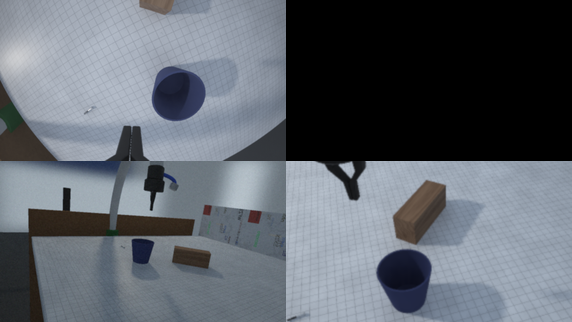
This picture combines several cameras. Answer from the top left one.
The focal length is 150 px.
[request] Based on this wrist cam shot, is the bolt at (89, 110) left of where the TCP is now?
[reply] Yes.
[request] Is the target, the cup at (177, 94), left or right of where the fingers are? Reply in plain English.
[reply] That's right.
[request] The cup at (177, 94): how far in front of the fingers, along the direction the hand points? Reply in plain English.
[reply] 17.8 cm forward.
